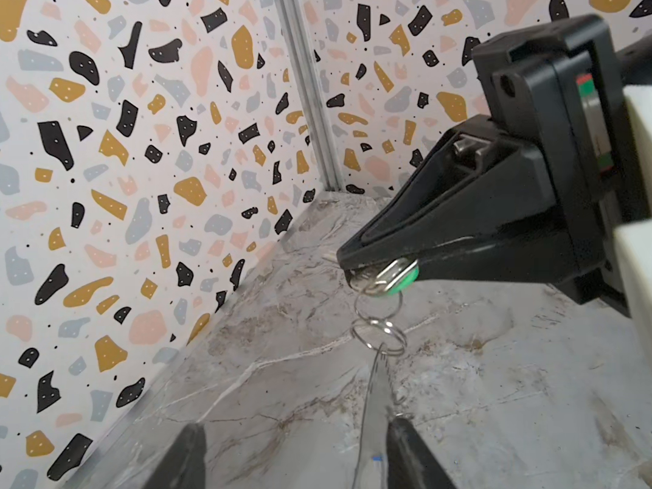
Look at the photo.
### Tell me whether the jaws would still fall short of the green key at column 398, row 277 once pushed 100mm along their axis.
no

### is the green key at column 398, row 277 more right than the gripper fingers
yes

